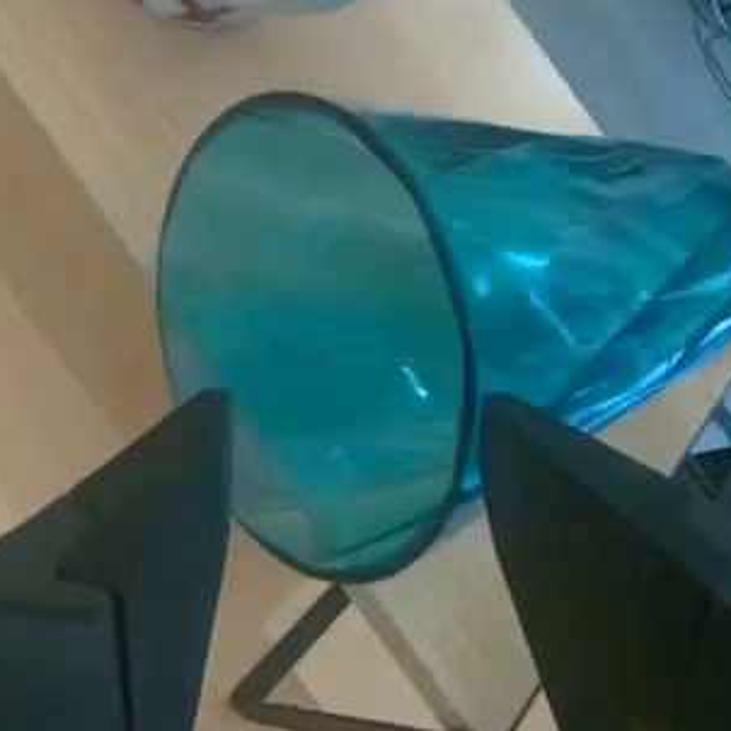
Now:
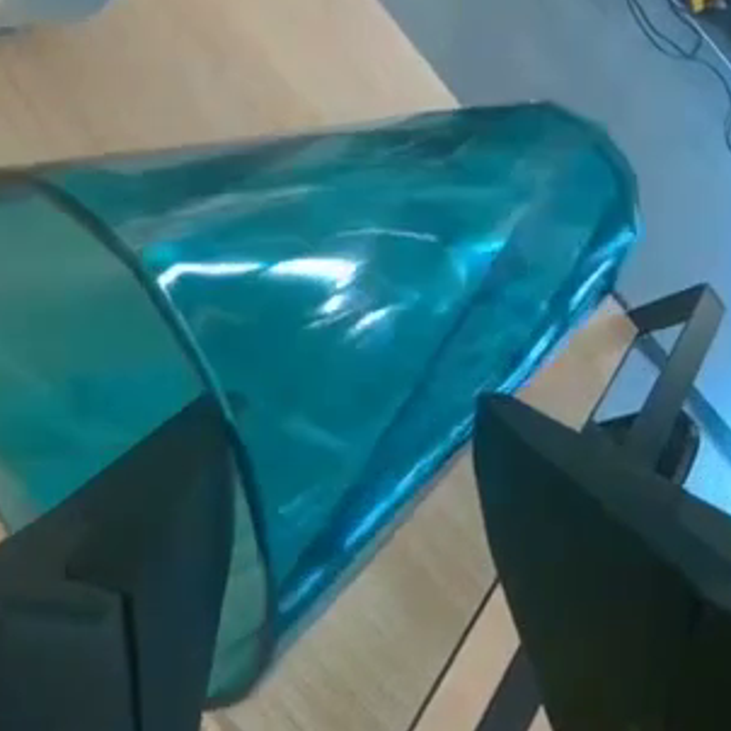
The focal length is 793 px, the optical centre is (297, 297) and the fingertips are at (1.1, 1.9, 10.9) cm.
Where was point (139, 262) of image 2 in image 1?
[431, 207]
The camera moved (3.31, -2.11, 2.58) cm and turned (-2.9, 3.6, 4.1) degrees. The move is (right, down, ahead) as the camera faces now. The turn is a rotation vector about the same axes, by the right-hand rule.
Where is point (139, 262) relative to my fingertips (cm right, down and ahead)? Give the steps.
In image 1: (431, 207)
Lens distortion: small
With the camera's turn undone = (431, 207) rotated by (2.9, -3.6, -4.1) degrees = (373, 159)
Shift in x = 373 - 139 = 234 px
Pixels from centre = 373 - 297 = 76 px
Depth = (focal length * move right - pixels from centre * move ahead) / shift = (793 * 3.31 - 76 * 2.58) / 234 = (2624.83 - 196.08) / 234 = 2428.75 / 234 = 10.4 cm
Right of the camera = (x - centre x) * depth / focal length = (139 - 297) * 10.4 / 793 = -2.1 cm
Down from the camera = (y - centre y) * depth / focal length = (262 - 297) * 10.4 / 793 = -0.5 cm
Offset = (right, down, depth) - fingertips = (-2.1, -0.5, 10.4) - (1.1, 1.9, 10.9) = (-3.2, -2.4, -0.5) cm
Between the fingers? no
